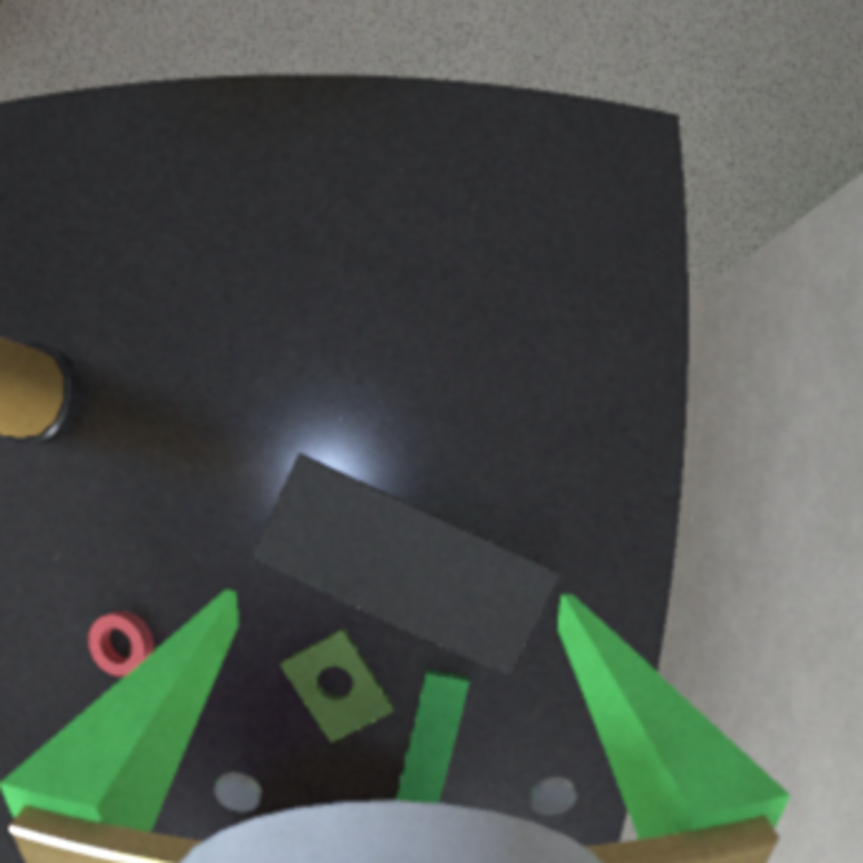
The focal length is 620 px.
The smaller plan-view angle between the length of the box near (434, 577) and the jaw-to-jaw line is 24 deg.
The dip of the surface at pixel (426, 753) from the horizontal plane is 1 deg.
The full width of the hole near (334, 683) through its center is 0.03 meters.
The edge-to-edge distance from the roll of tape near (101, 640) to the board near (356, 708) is 0.11 meters.
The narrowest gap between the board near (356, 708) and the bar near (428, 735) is 0.02 meters.
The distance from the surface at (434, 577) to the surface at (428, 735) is 0.13 meters.
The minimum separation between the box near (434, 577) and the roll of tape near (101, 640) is 0.12 meters.
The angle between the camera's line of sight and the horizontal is 85 deg.
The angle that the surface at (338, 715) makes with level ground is 0 deg.
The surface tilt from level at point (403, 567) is 0 deg.
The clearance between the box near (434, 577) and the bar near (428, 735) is 0.02 meters.
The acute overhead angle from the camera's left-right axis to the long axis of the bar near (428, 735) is 79 deg.
